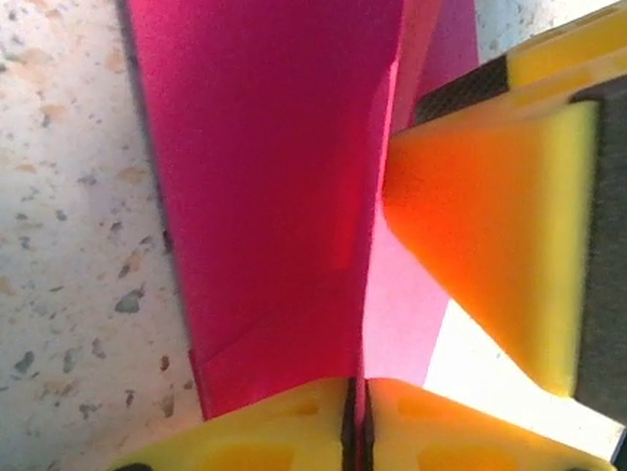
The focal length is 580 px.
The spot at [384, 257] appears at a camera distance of 4.8in.
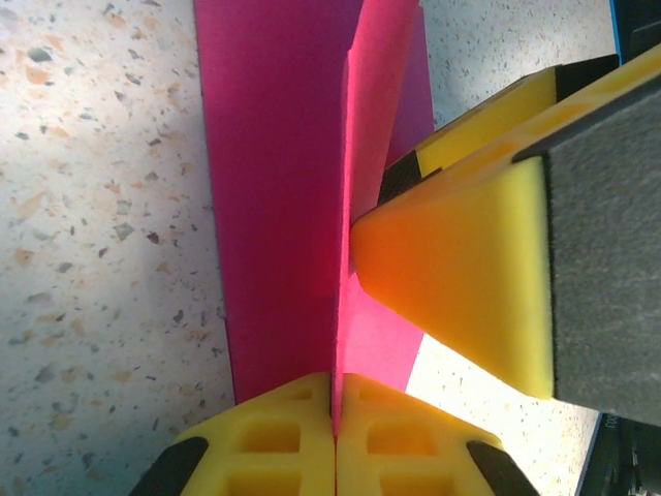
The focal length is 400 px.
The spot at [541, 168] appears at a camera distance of 2.0in.
